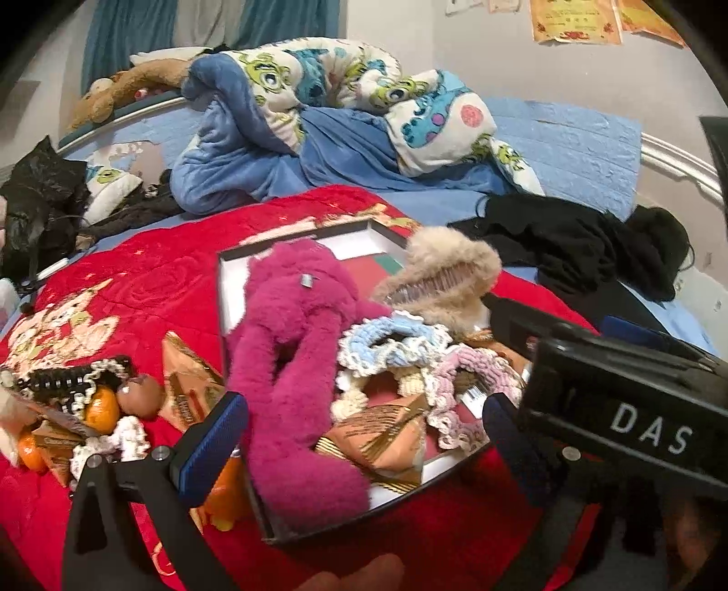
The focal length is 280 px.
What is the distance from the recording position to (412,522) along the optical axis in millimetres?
114

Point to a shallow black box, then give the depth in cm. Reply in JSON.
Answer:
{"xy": [319, 530], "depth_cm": 8.4}

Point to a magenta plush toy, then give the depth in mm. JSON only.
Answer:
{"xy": [291, 346], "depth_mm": 162}

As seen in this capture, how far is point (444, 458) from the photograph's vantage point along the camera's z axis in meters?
0.136

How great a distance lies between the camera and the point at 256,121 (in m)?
0.588

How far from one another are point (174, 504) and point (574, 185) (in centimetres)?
101.9

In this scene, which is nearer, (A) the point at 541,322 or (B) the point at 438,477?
(A) the point at 541,322

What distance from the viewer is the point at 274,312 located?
161 mm

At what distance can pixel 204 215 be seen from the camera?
661 millimetres

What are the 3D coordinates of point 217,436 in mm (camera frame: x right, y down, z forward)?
(-50, 42, 78)

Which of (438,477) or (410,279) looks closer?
(438,477)

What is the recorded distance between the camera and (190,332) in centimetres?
24.6

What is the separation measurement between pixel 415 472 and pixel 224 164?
83.2 centimetres

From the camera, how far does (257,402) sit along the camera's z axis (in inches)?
4.93

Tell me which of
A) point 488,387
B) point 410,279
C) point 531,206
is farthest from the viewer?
point 531,206

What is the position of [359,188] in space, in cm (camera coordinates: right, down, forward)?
(-1.4, -31.8, 67.0)

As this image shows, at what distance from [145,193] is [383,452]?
1123 millimetres

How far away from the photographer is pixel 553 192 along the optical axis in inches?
27.94

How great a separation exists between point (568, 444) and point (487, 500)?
90 mm

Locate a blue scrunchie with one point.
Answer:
(387, 337)
